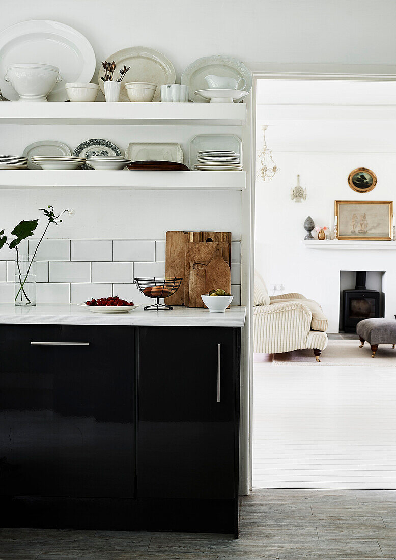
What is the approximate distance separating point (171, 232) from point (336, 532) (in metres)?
1.64

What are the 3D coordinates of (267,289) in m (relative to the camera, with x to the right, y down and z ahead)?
(1.13, 0.15, 8.67)

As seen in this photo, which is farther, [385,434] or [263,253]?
[263,253]

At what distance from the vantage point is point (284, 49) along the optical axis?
9.15 feet

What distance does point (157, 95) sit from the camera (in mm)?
2760

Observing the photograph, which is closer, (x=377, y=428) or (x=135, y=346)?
(x=135, y=346)

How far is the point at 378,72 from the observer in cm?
277

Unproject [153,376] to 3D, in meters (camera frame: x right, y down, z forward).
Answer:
(-0.19, 0.42, 2.35)

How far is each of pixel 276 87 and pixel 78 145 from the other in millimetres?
3140

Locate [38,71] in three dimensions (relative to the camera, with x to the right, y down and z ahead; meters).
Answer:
(-0.76, -1.00, 2.58)

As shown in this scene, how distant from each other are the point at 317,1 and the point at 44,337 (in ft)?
7.05

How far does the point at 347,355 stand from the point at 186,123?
4871mm

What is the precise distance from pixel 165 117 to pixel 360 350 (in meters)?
5.44

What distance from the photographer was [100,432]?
7.75ft

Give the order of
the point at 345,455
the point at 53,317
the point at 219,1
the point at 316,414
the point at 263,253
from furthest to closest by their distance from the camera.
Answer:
the point at 263,253
the point at 316,414
the point at 345,455
the point at 219,1
the point at 53,317

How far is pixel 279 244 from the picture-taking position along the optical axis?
8734 millimetres

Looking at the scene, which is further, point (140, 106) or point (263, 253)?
point (263, 253)

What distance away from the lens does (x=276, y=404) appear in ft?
15.4

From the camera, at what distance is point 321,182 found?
28.3ft

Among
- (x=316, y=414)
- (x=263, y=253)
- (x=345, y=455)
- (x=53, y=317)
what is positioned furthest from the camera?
(x=263, y=253)

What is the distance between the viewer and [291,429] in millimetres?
4016

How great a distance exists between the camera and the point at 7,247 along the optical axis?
9.49 feet

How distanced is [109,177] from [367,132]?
565 centimetres
